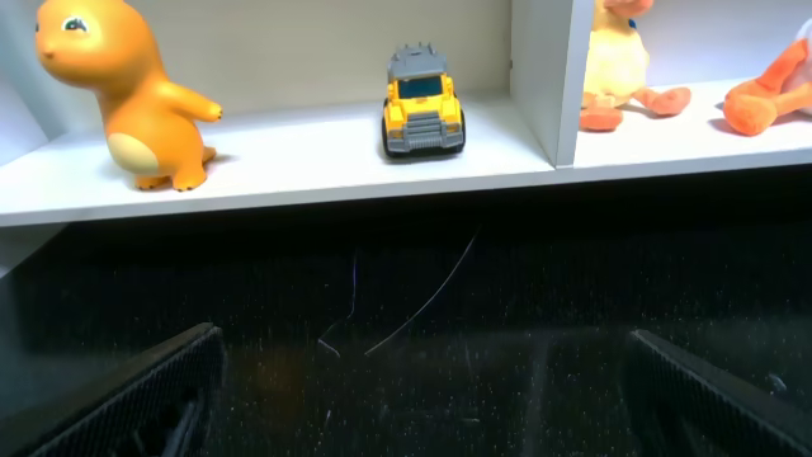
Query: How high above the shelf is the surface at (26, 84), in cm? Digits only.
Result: 6.1
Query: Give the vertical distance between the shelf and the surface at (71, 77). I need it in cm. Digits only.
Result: 9.7
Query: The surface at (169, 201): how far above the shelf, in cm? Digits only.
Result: 0.0
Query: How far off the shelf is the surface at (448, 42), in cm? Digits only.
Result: 5.1
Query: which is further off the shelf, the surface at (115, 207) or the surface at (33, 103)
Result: surface at (33, 103)
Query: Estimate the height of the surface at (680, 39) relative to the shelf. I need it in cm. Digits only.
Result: 3.6
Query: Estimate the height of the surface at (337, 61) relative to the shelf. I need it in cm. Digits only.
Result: 4.4
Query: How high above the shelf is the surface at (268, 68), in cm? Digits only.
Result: 4.5
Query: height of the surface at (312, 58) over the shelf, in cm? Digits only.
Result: 5.0
